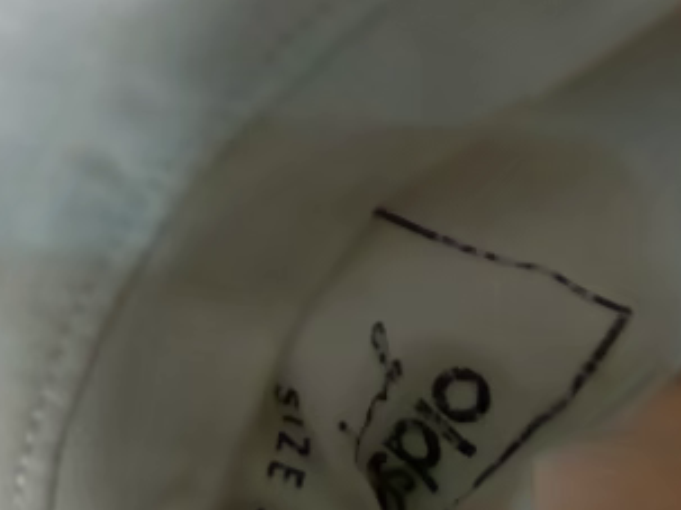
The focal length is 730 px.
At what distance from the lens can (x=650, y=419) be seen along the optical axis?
13.8 cm

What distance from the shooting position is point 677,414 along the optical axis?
13.7 cm

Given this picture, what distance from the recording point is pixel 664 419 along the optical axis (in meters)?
0.14

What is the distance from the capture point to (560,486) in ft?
0.48

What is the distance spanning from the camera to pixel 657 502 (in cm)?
14.6
